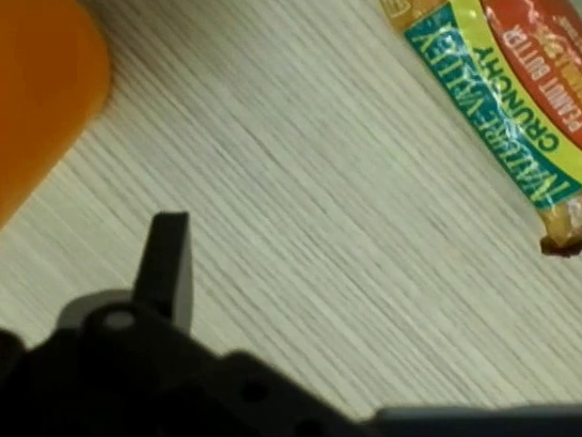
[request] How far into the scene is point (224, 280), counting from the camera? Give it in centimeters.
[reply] 29.5 centimeters
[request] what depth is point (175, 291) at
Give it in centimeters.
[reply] 12.8 centimeters
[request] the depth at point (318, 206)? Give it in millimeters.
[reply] 272 millimeters
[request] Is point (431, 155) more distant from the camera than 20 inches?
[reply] No
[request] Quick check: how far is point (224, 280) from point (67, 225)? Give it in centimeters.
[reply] 6.5 centimeters
